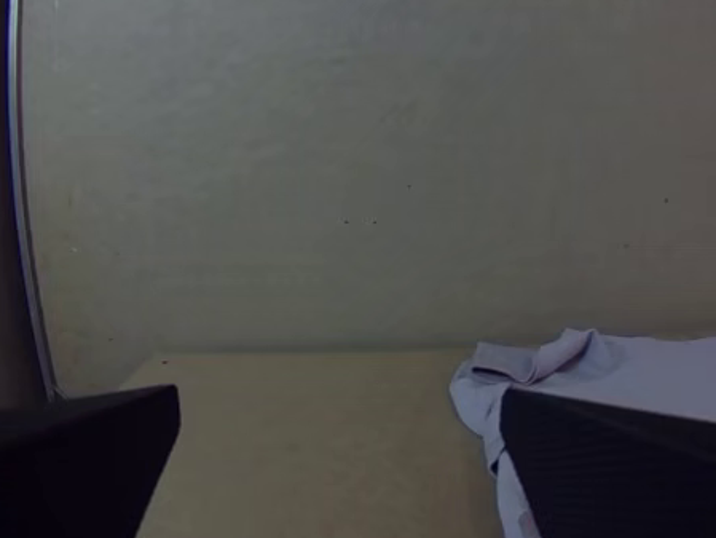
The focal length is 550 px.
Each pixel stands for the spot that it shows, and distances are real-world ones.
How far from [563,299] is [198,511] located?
0.438 m

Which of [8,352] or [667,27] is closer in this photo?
[667,27]

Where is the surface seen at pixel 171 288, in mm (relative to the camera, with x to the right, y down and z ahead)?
(-208, 22, 593)

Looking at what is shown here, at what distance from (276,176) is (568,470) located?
513 millimetres

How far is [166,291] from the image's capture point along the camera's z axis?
1.951 feet

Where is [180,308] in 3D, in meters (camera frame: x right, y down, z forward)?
(-0.198, 0.045, 0.599)

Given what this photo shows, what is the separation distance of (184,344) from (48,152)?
0.276 meters

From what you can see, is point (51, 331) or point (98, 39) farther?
point (51, 331)

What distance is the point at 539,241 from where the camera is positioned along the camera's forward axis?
0.568 m

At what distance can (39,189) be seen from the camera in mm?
566

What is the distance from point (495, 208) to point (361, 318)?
0.184 metres

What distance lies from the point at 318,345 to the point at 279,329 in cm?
4.6

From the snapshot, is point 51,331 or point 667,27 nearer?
point 667,27

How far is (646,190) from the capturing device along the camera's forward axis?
55.0 cm

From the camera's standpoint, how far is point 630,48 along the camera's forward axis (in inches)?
20.38

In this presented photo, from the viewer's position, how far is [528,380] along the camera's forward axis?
1.438ft

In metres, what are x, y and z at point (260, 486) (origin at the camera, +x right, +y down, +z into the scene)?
(-0.064, 0.144, 0.343)

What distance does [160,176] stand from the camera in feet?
1.849

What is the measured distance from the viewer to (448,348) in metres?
0.578

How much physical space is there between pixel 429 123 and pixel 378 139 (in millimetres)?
55

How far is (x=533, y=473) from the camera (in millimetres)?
92
